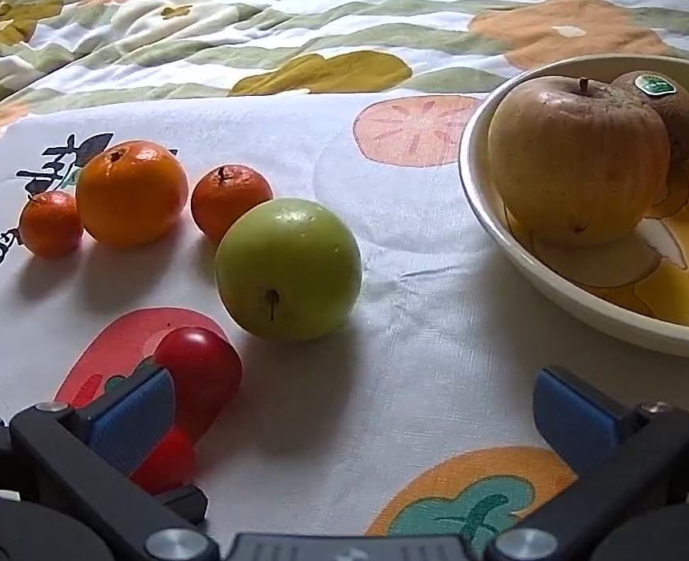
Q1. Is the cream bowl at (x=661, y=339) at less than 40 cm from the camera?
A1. yes

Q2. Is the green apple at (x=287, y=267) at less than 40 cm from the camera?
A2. yes

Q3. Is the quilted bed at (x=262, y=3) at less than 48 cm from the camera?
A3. no

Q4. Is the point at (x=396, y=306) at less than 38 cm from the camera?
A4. yes

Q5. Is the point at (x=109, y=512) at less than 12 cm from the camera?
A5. yes

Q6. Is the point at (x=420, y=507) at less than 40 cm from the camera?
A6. yes

